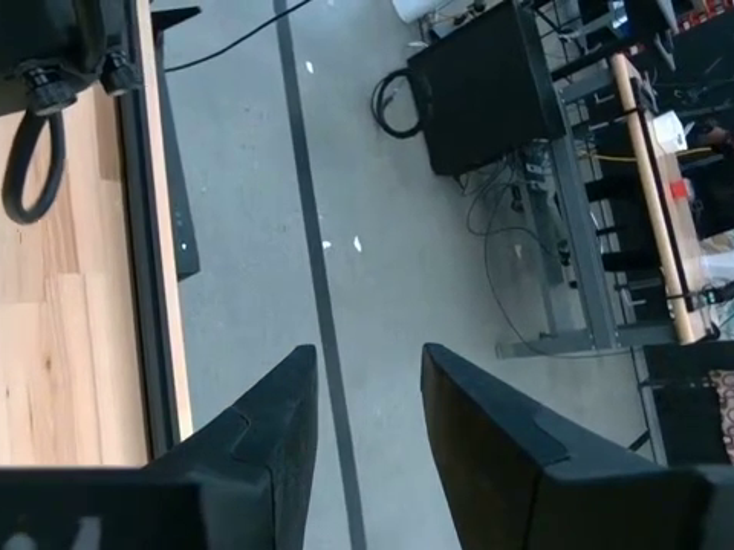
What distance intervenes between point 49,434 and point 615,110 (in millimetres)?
2484

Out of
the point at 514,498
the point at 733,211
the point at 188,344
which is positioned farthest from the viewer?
the point at 733,211

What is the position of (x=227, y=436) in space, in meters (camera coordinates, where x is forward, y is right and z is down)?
(0.063, -0.018, 0.021)

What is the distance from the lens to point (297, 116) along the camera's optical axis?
183.0 centimetres

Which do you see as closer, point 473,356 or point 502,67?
point 502,67

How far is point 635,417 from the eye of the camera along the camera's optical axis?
3961 mm

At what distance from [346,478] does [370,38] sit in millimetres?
1917

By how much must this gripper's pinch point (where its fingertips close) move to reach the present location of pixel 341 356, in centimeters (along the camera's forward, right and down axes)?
(165.2, -9.5, 27.2)

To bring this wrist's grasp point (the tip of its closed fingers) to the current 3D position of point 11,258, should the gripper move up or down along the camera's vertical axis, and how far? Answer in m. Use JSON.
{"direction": "up", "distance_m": 0.031}

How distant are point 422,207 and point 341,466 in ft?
4.05

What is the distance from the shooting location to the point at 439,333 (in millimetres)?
2243

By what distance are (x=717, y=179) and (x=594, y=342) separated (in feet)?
3.65

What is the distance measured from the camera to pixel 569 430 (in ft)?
0.23

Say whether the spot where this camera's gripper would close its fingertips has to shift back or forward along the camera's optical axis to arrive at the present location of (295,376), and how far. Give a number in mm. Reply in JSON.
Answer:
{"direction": "back", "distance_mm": 24}

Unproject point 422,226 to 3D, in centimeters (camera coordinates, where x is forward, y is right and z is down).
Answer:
(231.8, 25.1, -22.2)

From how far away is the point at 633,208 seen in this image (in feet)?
7.48

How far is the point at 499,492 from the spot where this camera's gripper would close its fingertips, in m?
0.04

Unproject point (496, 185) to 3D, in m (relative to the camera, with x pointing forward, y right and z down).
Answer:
(2.946, 0.743, -0.520)

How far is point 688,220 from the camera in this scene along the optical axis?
2379mm

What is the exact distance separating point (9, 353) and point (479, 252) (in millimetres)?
2506

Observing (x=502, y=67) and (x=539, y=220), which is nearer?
(x=502, y=67)

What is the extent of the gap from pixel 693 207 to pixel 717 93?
596 mm

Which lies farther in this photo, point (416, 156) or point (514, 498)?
point (416, 156)

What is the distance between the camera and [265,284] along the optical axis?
1.56 meters

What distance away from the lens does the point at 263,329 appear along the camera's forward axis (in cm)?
152.0

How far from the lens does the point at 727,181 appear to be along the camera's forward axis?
260.1cm

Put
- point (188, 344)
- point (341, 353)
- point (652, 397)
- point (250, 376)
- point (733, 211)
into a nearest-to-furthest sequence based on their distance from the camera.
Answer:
point (188, 344)
point (250, 376)
point (341, 353)
point (733, 211)
point (652, 397)
